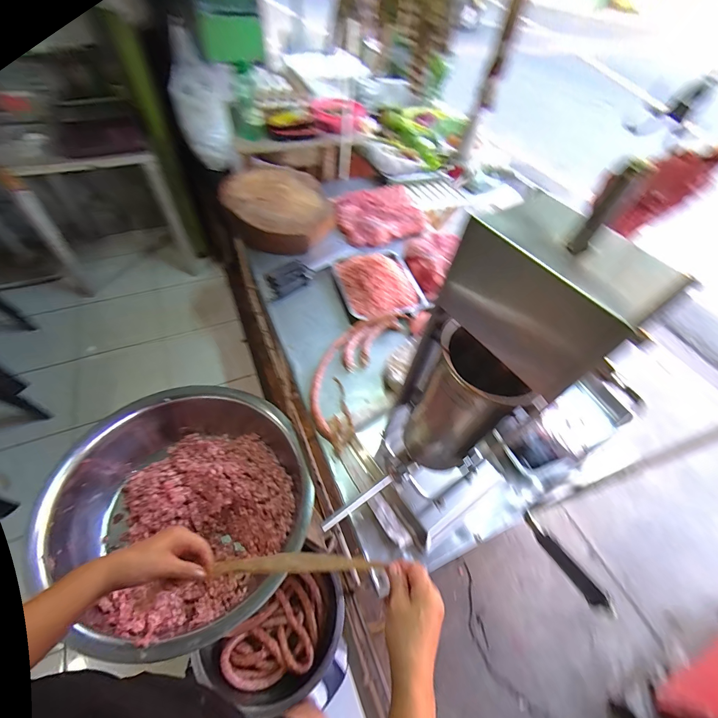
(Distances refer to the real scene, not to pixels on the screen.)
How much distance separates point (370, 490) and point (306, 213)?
1.011 metres

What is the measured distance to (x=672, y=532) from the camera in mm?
1478

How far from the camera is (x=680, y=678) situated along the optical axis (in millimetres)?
994

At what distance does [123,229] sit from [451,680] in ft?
9.158

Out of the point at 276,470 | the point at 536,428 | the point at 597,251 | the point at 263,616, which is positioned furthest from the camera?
the point at 263,616

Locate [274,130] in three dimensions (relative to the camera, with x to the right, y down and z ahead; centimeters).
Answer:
(-34.4, -92.7, 136.1)

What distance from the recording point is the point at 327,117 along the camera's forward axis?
1.391 m

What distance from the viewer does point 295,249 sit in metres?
1.318

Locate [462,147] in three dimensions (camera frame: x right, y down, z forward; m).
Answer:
(0.258, -0.529, 0.840)

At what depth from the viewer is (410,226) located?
1289 millimetres

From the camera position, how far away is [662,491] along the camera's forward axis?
153.6 centimetres

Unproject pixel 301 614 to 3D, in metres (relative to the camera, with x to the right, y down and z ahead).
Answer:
(-0.181, 0.806, 1.057)

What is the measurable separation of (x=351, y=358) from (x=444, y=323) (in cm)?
46.0

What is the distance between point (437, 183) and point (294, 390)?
1189 mm

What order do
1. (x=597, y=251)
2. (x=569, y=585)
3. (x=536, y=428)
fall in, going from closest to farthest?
(x=597, y=251) < (x=536, y=428) < (x=569, y=585)

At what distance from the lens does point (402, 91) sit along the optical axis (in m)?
1.772

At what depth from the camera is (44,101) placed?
1534mm

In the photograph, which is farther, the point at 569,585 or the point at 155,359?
the point at 155,359

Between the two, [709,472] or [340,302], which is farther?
[709,472]

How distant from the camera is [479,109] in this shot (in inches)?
30.62

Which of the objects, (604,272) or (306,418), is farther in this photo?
(306,418)

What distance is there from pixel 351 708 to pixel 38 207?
2340 mm

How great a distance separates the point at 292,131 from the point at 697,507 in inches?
93.58
